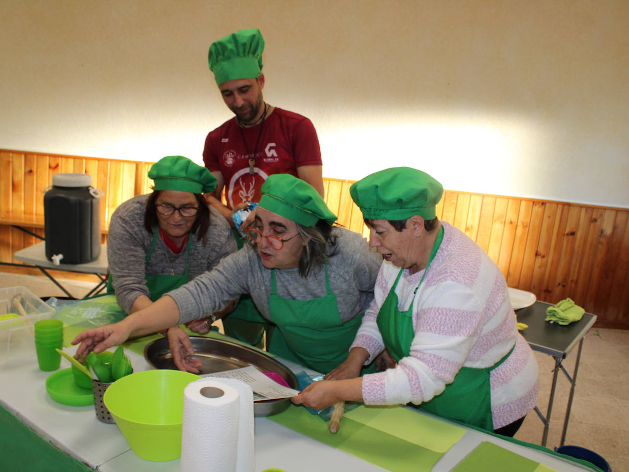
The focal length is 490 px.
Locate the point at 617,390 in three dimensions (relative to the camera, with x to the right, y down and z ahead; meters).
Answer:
(2.26, 1.15, 3.57)

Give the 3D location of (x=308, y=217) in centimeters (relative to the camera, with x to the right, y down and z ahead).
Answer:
(-2, -7, 170)

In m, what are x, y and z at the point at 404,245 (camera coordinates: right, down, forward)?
(0.27, 0.03, 1.43)

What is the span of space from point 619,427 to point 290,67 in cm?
391

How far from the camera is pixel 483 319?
53.5 inches

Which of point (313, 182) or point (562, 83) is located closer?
point (313, 182)

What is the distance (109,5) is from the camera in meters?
4.64

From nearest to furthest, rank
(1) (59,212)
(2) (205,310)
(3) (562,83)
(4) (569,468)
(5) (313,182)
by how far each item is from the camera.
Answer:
(4) (569,468) < (2) (205,310) < (5) (313,182) < (1) (59,212) < (3) (562,83)

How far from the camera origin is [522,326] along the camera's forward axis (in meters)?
2.42

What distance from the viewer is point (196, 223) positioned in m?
2.15

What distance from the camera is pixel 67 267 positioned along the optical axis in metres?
3.44

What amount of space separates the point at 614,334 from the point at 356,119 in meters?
3.23

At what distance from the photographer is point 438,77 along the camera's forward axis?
4.51m

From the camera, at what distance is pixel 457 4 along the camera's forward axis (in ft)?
14.3

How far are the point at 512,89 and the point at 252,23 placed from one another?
8.20ft

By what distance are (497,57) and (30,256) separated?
4.20 meters

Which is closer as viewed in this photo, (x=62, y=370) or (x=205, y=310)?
(x=62, y=370)

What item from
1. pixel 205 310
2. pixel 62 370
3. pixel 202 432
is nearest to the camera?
pixel 202 432

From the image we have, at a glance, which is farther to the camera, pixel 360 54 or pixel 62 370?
pixel 360 54

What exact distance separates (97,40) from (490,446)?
16.1ft

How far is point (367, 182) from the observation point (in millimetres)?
1403

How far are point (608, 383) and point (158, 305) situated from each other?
3513mm

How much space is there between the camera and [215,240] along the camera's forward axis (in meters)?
2.21
